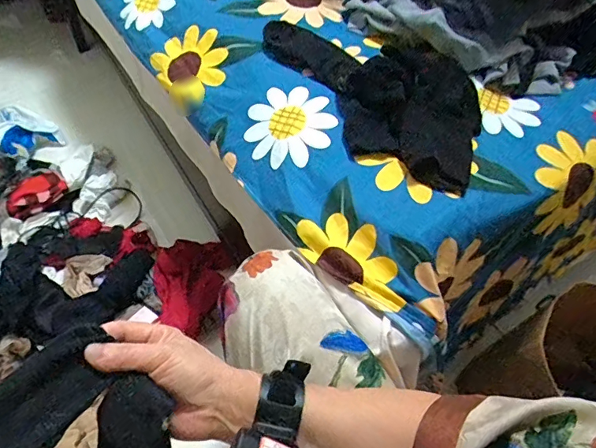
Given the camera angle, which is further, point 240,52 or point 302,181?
point 240,52

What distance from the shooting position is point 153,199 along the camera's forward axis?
5.492ft

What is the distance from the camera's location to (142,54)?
0.816 m

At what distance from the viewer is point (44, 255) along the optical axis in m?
0.963

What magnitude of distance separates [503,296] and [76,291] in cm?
81.3

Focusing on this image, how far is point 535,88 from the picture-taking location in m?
0.688

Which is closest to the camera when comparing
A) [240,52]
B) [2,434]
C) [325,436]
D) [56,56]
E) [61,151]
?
[2,434]

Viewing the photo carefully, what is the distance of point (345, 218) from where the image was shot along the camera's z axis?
1.768ft

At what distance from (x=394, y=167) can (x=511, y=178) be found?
14.7 centimetres

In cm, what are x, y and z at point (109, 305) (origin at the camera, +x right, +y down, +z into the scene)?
(-39.8, 17.2, 96.2)

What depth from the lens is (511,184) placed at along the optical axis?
56.0cm

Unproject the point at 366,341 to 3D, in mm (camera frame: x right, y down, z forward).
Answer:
(74, 127, 490)

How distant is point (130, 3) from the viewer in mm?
850

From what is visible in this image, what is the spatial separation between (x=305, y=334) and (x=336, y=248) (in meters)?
0.114

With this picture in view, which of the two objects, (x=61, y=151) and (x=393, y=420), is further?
(x=61, y=151)

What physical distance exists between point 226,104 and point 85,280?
21.31 inches

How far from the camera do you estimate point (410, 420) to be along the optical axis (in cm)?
35.5

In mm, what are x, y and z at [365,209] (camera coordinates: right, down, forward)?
(79, -17, 532)

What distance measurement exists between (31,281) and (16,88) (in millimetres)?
920

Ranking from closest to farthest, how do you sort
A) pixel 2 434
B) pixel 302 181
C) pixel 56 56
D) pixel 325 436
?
pixel 2 434
pixel 325 436
pixel 302 181
pixel 56 56

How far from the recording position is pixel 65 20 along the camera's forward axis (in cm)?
156.7

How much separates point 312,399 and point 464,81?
0.449 meters

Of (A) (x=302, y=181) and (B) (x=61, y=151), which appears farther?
(B) (x=61, y=151)
